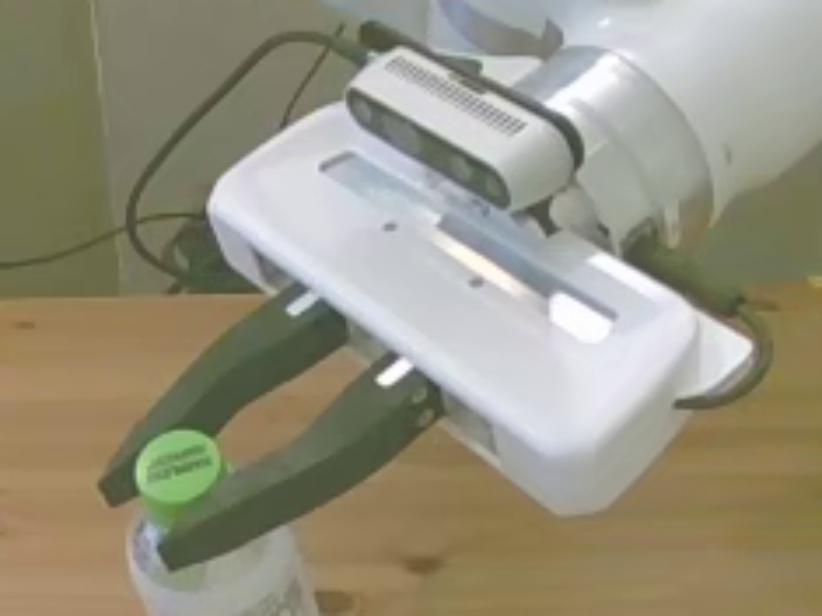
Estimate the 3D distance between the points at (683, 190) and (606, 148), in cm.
3.3
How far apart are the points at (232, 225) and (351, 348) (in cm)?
6.7
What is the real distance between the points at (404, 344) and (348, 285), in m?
0.036
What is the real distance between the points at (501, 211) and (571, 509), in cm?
10.6
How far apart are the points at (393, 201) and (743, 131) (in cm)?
12.3
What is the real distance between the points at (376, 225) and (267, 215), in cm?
4.4
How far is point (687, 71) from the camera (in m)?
0.470
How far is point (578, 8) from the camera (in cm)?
49.3
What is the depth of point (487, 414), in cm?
42.1
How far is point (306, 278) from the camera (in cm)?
48.3
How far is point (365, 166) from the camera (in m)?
0.515
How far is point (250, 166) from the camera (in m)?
0.526
